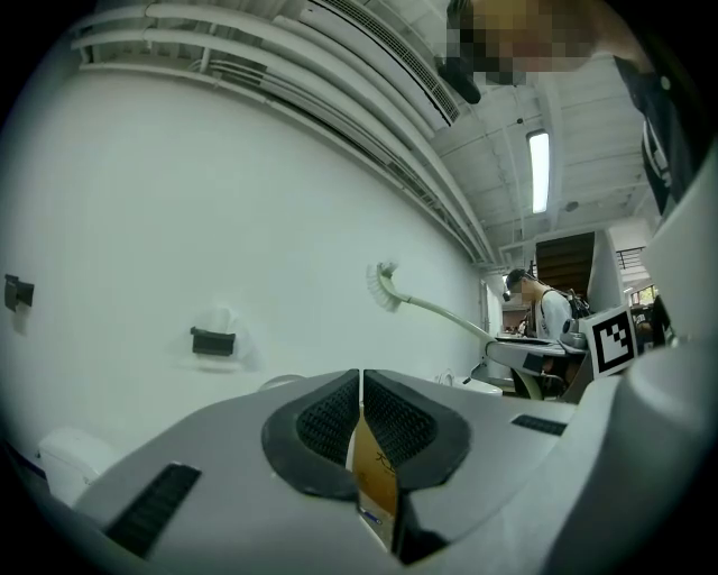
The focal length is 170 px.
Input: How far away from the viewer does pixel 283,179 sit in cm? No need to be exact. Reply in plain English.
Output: I'd say 87 centimeters.
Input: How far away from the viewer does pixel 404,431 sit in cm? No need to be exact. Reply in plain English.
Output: I'd say 7 centimeters.
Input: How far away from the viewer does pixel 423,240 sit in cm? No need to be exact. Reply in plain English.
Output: I'd say 192 centimeters.
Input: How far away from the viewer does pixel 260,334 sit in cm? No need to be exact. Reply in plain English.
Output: I'd say 71 centimeters.
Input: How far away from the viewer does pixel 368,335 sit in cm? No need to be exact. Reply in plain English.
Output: I'd say 114 centimeters.
